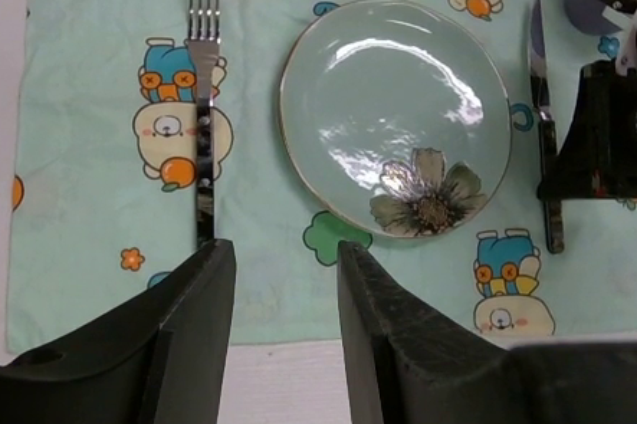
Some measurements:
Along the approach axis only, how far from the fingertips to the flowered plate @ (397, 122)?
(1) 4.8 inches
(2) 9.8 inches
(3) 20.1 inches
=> (2)
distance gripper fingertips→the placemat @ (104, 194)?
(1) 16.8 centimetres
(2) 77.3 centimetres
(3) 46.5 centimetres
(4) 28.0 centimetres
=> (4)
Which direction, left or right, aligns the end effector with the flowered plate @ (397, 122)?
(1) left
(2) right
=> (2)
